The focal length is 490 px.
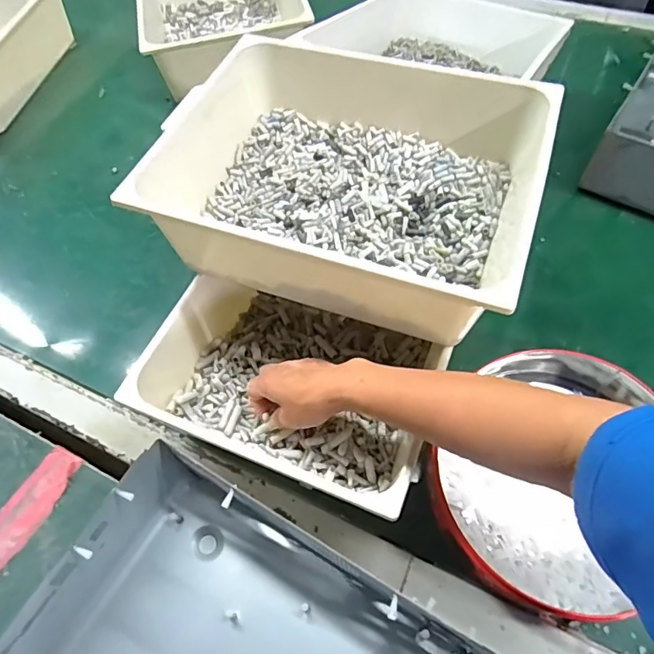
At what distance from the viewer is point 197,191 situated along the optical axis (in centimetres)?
53.8

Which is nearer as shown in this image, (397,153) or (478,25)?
(397,153)

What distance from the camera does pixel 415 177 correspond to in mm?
547

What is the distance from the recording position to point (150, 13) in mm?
916

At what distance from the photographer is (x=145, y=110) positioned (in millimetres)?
837

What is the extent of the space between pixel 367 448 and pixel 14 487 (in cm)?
38.1

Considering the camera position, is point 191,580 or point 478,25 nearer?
point 191,580

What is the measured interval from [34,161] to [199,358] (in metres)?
0.499

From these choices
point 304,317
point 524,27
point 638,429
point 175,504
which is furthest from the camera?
point 524,27

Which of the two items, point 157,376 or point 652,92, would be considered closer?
point 157,376

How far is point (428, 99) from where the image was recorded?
0.550m

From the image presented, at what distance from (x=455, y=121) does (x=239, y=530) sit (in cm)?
49.6

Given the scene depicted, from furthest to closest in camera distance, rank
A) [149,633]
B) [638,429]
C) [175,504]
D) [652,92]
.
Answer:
[652,92] > [175,504] > [149,633] > [638,429]

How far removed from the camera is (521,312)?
0.621 m

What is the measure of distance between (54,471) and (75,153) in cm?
52.5

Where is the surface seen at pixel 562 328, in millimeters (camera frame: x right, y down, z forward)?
(291, 2, 613)

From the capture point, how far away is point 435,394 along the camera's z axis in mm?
367

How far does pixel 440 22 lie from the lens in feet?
2.503

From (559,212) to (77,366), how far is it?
0.664m

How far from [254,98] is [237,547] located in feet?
1.624

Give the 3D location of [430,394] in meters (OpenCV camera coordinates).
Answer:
(0.077, 0.051, 0.369)

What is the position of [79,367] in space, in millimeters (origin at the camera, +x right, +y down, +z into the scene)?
(-307, 50, 603)

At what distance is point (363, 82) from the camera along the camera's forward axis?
0.560 metres
